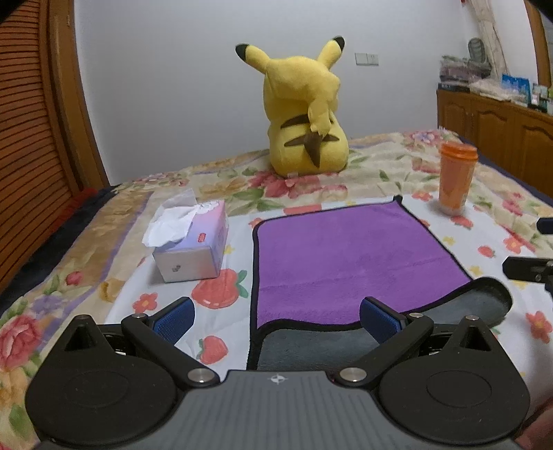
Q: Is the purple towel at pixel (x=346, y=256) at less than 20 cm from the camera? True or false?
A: False.
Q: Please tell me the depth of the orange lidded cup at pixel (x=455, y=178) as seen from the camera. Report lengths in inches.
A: 15.4
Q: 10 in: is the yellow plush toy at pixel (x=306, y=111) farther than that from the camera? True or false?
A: True.
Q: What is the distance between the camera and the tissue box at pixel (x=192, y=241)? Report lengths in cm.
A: 35.0
